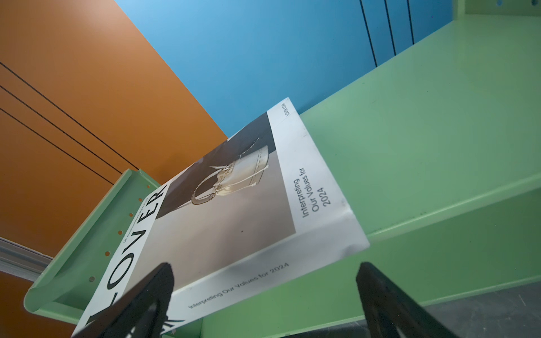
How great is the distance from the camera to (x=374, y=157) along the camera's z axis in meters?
0.162

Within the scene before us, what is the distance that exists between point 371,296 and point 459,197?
8.3 centimetres

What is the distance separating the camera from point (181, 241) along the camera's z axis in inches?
6.34

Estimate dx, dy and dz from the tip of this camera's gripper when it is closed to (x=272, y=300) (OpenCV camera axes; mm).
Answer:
(14, 143, 193)

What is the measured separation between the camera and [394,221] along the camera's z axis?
0.123 m

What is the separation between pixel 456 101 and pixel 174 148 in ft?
1.418

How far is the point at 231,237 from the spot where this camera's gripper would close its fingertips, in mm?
41

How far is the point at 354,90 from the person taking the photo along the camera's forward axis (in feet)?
0.807

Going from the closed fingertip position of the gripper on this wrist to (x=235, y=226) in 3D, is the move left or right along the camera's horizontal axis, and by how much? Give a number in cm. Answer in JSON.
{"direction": "left", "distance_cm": 1.9}

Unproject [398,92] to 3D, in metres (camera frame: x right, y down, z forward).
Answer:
(0.140, -0.070, 0.198)

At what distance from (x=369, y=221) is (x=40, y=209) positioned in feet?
2.215

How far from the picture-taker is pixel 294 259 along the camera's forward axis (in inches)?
4.28

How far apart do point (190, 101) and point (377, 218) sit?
0.352 m

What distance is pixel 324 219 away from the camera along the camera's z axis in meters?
0.099

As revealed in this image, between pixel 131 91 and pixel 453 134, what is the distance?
0.439 meters

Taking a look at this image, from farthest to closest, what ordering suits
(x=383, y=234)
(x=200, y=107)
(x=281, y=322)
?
(x=200, y=107)
(x=281, y=322)
(x=383, y=234)

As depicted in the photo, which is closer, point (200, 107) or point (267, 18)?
point (267, 18)

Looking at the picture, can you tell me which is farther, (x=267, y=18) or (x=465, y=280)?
(x=267, y=18)

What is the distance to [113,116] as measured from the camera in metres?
0.359

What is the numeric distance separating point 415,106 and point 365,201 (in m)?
0.103

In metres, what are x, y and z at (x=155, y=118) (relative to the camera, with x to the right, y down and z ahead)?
(-0.212, -0.083, 0.371)

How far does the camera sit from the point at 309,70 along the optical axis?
1.185 ft

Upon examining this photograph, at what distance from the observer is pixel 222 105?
14.73 inches

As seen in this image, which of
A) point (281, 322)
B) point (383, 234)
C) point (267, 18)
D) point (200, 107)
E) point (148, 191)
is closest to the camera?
point (383, 234)

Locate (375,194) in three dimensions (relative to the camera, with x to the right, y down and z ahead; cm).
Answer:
(8.3, 2.2, 14.2)

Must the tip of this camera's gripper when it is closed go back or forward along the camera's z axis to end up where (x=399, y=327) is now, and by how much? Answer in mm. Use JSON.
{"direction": "back", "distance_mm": 28}

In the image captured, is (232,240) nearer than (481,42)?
Yes
